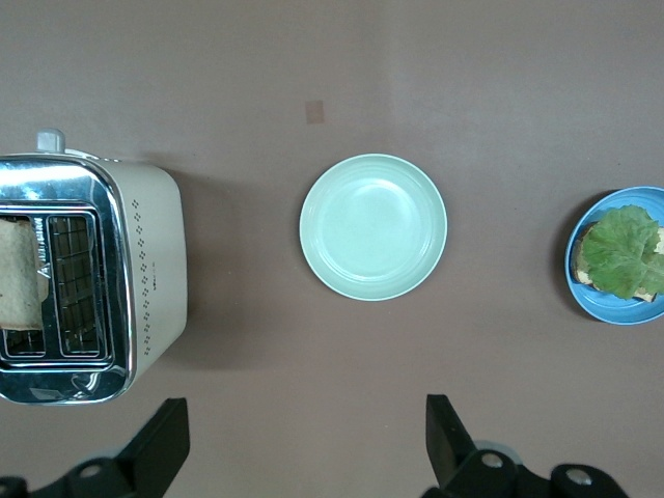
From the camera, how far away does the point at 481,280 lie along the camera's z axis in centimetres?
58.3

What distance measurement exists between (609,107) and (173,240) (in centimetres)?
61.0

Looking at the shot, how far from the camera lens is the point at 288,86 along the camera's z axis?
20.92 inches

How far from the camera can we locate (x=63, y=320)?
396 mm

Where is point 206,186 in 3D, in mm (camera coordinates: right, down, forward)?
(-175, -92, 549)

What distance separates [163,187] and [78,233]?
0.375 ft

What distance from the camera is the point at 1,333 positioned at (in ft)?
1.27

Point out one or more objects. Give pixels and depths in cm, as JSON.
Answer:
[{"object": "slice", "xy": [21, 275], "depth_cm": 38.2}]

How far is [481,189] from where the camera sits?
561 millimetres

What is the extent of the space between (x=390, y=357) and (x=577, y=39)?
507mm

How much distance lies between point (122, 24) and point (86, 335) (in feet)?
1.29

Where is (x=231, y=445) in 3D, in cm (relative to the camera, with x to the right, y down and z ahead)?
(-15.9, 29.5, 61.3)

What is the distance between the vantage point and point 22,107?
524mm

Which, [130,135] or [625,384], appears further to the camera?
[625,384]

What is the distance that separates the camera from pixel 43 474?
611mm

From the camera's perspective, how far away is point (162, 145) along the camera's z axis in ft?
1.76

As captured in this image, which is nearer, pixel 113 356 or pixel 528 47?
pixel 113 356

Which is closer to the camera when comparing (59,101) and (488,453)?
(488,453)
